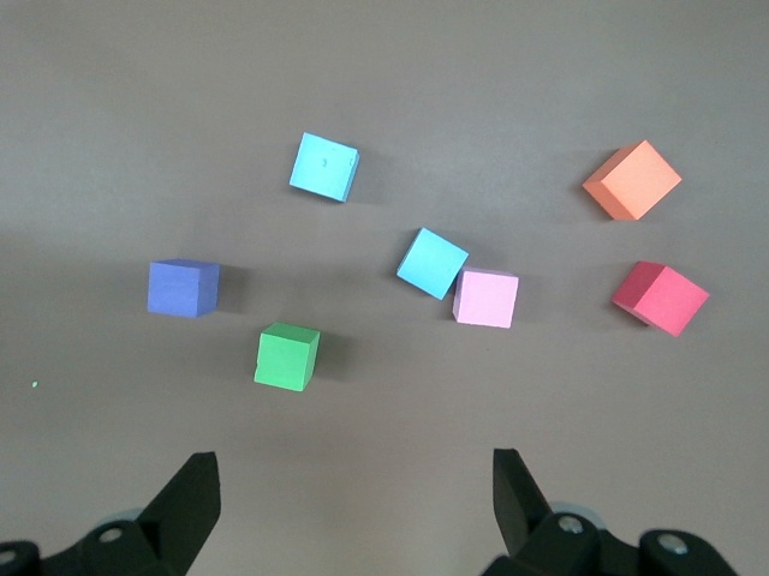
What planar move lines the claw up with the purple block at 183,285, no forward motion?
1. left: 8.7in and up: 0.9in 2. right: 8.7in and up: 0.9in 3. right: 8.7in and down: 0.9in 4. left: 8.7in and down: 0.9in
1
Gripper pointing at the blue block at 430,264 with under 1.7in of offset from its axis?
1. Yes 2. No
2
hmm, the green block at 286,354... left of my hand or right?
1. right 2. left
2
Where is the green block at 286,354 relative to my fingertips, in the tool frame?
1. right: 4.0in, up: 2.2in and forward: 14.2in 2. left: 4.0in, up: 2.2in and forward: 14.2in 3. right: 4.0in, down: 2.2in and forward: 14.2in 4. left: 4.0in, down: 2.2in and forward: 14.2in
4
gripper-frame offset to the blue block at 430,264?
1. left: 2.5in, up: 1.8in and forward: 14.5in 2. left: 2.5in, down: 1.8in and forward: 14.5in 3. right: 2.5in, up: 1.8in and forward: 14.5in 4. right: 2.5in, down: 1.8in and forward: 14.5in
3
